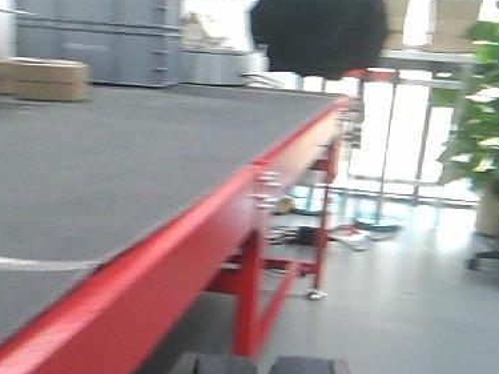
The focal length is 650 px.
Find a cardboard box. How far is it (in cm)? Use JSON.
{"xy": [45, 80], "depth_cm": 189.4}
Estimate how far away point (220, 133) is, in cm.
148.8
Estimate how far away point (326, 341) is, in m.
2.356
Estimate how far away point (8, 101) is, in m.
1.823
